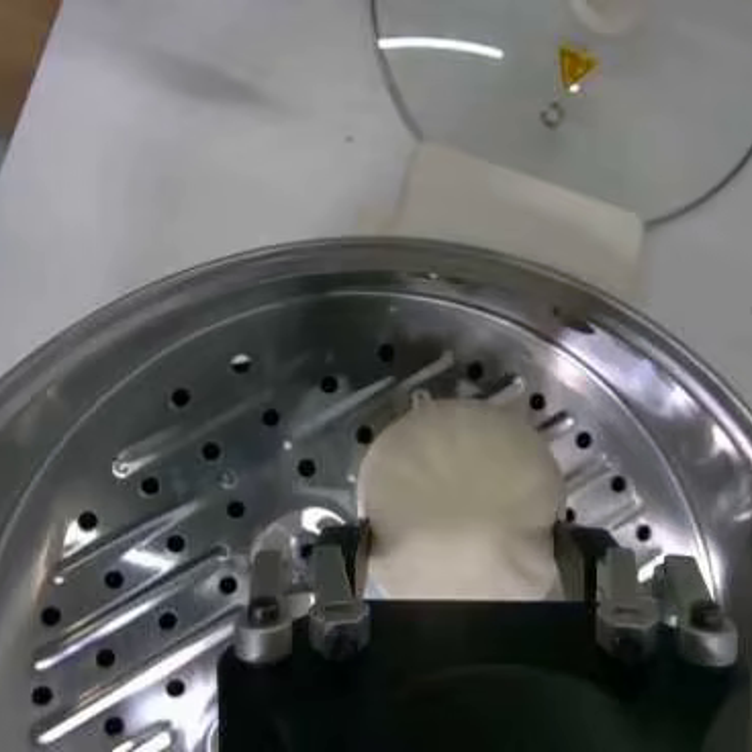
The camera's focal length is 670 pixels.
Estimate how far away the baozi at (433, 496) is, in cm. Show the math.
Physical span ≈ 7.2 cm
Opposite edges: (358, 496), (565, 496)
Span in the image = 565 - 358 = 207 px
Depth = focal length * physical span / span in the image = 670 * 7.2 / 207 = 23.3 cm
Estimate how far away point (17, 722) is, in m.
0.233
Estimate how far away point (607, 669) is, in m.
0.145
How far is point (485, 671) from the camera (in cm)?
13.8
